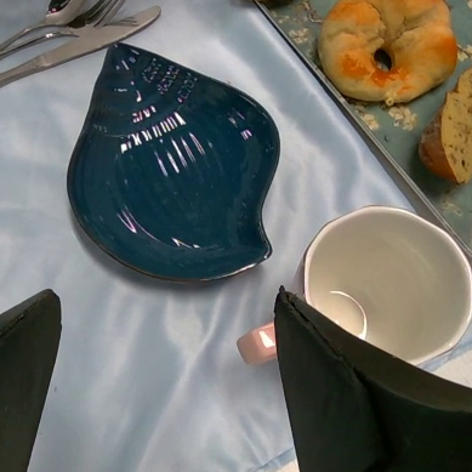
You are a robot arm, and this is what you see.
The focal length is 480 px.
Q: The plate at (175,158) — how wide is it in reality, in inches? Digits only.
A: 5.8
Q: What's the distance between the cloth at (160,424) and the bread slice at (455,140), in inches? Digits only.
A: 11.1
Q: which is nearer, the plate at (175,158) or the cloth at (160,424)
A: cloth
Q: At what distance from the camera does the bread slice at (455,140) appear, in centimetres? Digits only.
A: 33.1
